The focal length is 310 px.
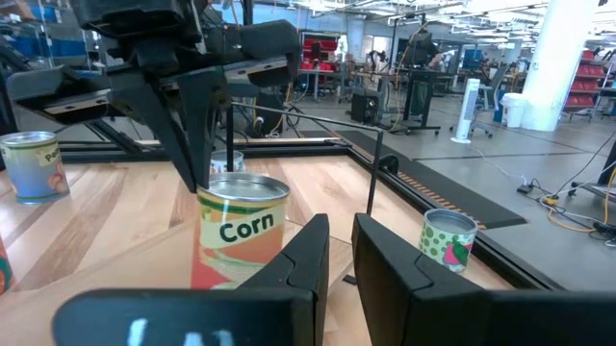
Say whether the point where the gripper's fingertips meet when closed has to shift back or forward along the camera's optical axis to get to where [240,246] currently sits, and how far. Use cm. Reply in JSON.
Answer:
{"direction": "forward", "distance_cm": 9.9}

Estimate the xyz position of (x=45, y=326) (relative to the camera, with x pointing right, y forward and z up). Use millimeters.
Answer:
(-192, 224, -110)

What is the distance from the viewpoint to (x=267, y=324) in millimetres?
34

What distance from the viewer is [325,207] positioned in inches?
20.95

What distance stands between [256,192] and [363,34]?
515.4 centimetres

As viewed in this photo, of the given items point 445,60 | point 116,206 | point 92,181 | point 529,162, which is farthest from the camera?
point 445,60

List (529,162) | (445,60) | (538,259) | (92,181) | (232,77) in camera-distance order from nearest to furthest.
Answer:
(232,77) → (92,181) → (538,259) → (529,162) → (445,60)

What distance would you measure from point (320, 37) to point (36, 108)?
4995mm

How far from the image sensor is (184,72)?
0.22m

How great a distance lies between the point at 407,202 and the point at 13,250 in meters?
0.57

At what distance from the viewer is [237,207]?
7.95 inches

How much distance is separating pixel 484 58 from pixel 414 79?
4.287 ft

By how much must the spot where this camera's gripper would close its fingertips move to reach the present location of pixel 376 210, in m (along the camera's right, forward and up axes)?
(0.102, 0.422, -0.041)

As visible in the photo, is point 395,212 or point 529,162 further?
point 529,162

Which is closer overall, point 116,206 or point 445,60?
point 116,206

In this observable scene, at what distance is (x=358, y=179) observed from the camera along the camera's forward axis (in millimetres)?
663

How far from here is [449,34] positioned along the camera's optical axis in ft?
15.44

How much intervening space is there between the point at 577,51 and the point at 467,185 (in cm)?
297.1

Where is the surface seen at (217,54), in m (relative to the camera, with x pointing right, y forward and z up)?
(-0.065, 0.217, 0.085)

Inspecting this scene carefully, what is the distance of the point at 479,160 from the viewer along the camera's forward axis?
3582 millimetres

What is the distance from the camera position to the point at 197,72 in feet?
0.67

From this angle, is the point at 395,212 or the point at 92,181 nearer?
the point at 395,212

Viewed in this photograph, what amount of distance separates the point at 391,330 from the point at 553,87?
549.7 cm

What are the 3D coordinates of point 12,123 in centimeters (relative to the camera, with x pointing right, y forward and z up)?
(-58.3, 60.3, 10.1)

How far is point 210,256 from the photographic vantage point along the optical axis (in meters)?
0.21

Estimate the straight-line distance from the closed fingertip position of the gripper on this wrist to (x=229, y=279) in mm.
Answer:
135

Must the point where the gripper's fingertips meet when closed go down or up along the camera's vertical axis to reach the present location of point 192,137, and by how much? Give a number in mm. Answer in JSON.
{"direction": "up", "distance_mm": 44}
